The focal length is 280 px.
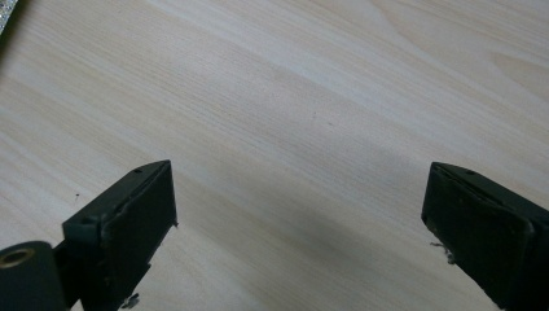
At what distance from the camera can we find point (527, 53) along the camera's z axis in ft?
0.532

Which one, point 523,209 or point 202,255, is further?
point 202,255

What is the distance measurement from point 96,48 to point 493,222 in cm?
20.8

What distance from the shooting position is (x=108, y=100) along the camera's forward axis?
162mm

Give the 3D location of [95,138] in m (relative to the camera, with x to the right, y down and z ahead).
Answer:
(-0.101, -0.010, 0.157)

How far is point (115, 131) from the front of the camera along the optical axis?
158mm

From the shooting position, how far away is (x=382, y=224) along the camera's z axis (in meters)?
0.143

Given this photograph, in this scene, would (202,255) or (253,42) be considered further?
(253,42)

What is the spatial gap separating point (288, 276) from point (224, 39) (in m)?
0.138

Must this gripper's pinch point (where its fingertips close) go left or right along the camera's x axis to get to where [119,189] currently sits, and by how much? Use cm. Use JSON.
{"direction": "left", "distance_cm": 4.9}

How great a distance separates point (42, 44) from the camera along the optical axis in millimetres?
172

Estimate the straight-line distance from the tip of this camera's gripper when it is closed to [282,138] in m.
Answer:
0.045

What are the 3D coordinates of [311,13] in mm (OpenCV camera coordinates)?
(23, -87, 172)

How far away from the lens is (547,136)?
0.494ft

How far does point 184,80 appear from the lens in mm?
164

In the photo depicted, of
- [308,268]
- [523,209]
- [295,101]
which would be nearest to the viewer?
[523,209]

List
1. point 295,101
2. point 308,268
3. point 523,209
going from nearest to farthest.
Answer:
point 523,209 < point 308,268 < point 295,101

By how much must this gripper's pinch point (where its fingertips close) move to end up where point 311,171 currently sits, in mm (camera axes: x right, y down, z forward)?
(11, 2, 38)

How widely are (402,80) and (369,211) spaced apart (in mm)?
77

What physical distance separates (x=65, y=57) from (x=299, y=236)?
0.174 metres

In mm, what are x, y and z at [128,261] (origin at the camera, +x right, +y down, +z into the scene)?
(-35, 25, 67)

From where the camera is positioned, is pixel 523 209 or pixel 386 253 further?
pixel 386 253

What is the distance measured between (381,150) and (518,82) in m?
0.090

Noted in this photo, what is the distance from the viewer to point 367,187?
0.483 feet

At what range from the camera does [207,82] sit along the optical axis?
16.3 cm

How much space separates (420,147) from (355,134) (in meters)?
0.035

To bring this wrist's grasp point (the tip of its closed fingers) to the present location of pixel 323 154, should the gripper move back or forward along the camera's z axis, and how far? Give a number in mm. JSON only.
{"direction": "forward", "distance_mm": 40}
